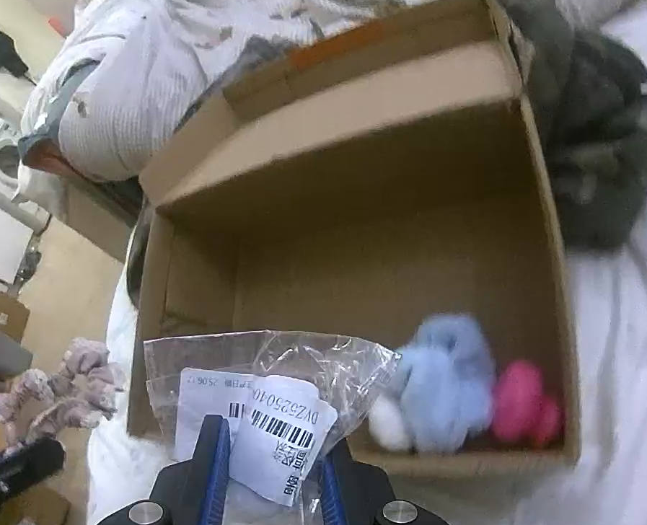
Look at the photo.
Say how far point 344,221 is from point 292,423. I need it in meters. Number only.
0.258
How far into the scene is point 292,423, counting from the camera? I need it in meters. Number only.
0.111
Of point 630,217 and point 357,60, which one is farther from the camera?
point 357,60
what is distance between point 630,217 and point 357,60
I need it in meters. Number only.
0.274
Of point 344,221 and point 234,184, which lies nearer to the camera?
point 234,184
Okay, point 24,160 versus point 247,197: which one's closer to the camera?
point 247,197
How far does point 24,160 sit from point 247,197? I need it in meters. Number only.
0.475
